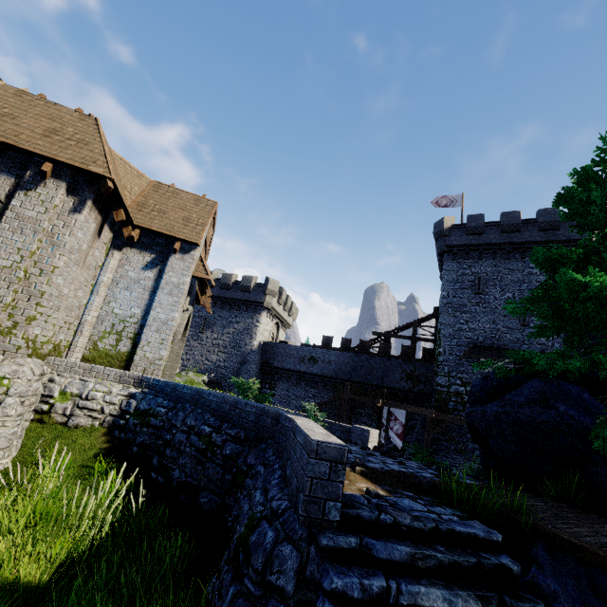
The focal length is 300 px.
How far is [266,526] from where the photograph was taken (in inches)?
129

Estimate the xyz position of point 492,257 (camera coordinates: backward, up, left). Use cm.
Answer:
(-2545, 386, -1587)

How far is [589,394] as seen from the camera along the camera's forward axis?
21.3 ft

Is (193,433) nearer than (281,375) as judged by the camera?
Yes

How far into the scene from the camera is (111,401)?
8.66 meters

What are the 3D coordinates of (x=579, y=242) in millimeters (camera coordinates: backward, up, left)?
(-6668, 1344, -6074)

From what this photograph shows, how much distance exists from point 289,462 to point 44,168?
9.84m

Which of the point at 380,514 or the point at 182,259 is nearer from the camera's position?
the point at 380,514

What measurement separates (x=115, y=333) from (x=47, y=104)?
824 centimetres

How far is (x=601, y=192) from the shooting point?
629 centimetres

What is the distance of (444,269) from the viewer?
1070 inches

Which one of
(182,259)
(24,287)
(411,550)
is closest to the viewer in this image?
(411,550)

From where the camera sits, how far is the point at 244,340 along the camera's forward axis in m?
32.6

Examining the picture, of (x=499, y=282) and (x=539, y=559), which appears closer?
(x=539, y=559)

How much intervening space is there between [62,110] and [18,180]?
391cm

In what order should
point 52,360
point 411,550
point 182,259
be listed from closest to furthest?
1. point 411,550
2. point 52,360
3. point 182,259

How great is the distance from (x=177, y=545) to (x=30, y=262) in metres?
7.98

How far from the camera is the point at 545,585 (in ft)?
10.6

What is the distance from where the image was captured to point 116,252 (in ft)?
37.7

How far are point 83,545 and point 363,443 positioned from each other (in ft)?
37.4

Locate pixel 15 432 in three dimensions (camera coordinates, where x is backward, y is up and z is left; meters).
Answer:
(-7.44, -3.15, 7.06)

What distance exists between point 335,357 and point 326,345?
2.10 metres

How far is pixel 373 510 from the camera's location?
3.53 metres
